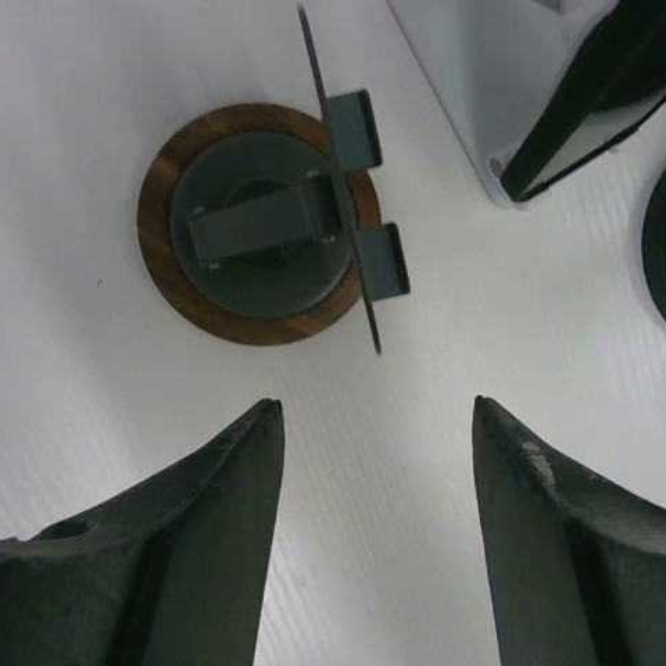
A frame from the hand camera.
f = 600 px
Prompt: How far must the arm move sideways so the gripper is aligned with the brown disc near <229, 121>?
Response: Left 56 millimeters

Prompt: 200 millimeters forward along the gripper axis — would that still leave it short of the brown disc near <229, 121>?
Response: No

